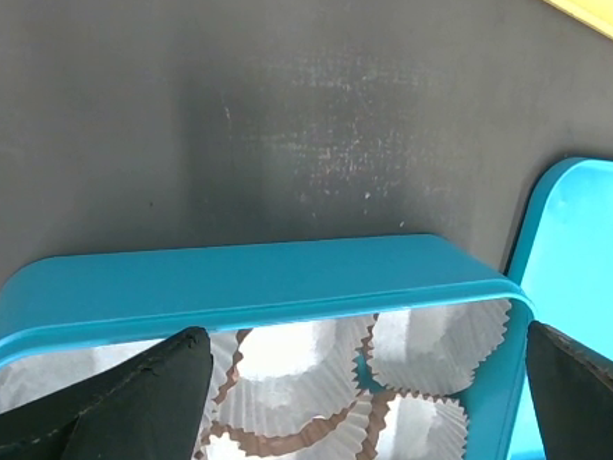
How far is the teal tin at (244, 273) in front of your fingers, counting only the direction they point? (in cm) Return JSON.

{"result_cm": 3.2}

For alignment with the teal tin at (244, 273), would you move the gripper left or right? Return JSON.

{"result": "left"}

